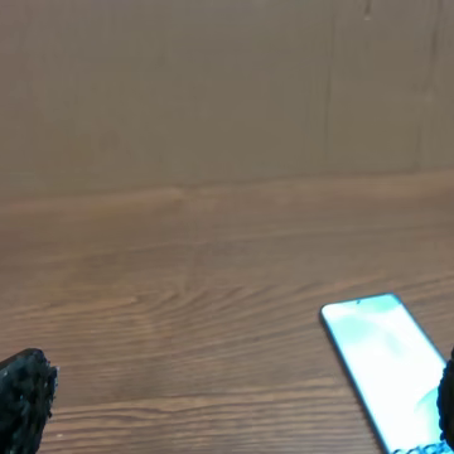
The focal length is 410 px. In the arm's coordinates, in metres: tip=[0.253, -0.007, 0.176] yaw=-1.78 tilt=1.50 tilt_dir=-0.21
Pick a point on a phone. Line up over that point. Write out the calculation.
Phone: pixel (394, 361)
Spot straight below the gripper: below the image
Error right in the image ~ 0.107 m
Error up in the image ~ 0.158 m
Image right, in the arm's axes = (cos(yaw), sin(yaw)) = (cos(-1.78), sin(-1.78)) = (-0.208, -0.978)
Image up, in the arm's axes = (-sin(yaw), cos(yaw)) = (0.978, -0.208)
Move = error right * image right + error up * image up = 0.107 * (-0.208, -0.978) + 0.158 * (0.978, -0.208) = (0.132, -0.138) m
Goal = tip + move = (0.253, -0.007) + (0.132, -0.138) = (0.385, -0.145) m
Distance to move = sqrt(0.132**2 + (-0.138)**2) = 0.191 m
Lined up before moving (within 0.02 m)? 0.191 >= 0.02, so no
